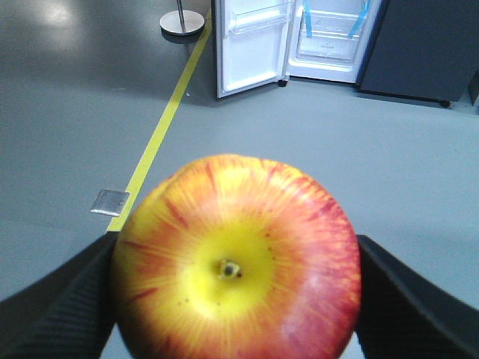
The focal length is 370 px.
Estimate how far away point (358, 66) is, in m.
1.866
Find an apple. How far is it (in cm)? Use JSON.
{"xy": [235, 259], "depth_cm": 9.9}
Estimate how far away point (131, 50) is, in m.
2.160
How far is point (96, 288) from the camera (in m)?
0.097
